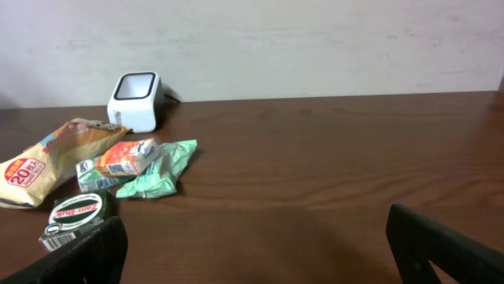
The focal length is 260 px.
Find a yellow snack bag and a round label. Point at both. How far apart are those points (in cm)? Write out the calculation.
Yellow snack bag: pixel (41, 169), depth ~ 32.4 cm
Round label: pixel (75, 211), depth ~ 30.0 cm
Difference in the image plane ~ 7.7 cm
Depth difference = 32.4 - 30.0 = 2.4 cm
Total distance = sqrt(difference in the image plane**2 + depth difference**2) = sqrt(7.7**2 + 2.4**2) = 8.1 cm
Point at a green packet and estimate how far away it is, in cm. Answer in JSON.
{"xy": [153, 185], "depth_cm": 32.5}
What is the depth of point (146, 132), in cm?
50.2
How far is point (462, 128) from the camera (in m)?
0.462
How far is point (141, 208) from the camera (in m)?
0.332
